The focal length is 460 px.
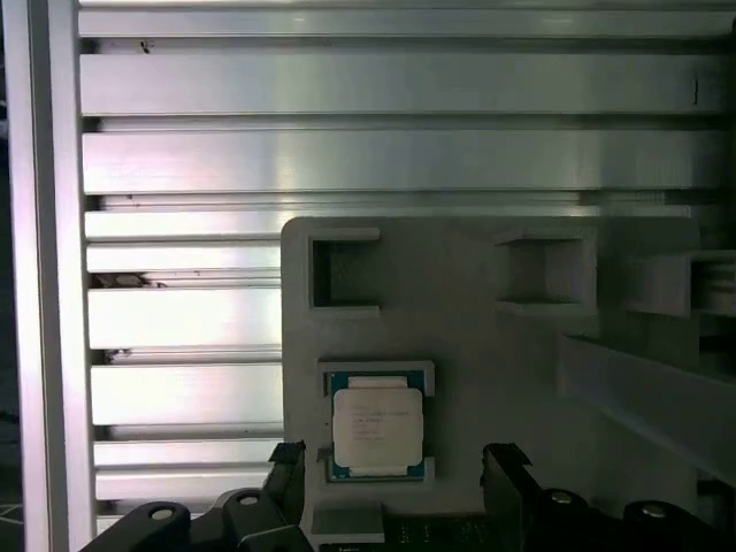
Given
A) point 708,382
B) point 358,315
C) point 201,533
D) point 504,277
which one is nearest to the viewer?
point 201,533

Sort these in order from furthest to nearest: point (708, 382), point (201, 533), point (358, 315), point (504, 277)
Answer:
point (504, 277) → point (358, 315) → point (708, 382) → point (201, 533)

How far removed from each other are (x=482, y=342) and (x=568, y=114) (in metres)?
0.13

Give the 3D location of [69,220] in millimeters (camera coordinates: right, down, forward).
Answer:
(-152, -31, 230)

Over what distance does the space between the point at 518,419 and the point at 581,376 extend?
40 mm

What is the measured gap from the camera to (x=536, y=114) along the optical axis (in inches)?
9.28

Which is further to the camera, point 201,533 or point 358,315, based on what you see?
point 358,315

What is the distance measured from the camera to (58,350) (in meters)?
0.23

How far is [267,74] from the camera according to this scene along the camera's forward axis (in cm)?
23.1

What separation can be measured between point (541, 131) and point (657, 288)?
0.316 feet

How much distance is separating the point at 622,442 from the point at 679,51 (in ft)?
0.68

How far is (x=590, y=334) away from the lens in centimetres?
23.4

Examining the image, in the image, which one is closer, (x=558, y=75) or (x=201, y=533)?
(x=201, y=533)

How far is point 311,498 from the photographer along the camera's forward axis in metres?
0.23

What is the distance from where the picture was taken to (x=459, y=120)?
0.772ft

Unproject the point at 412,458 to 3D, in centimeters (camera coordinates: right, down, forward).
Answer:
(2.1, 8.5, 21.9)

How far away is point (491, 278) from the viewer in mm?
231

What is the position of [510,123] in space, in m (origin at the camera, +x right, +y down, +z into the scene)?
(0.074, -0.082, 0.236)

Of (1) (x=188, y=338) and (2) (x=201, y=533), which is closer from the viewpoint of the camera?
(2) (x=201, y=533)

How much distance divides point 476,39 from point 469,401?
0.614 ft

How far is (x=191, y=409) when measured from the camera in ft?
0.77

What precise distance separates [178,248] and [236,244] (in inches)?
1.17

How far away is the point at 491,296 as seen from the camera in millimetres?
232
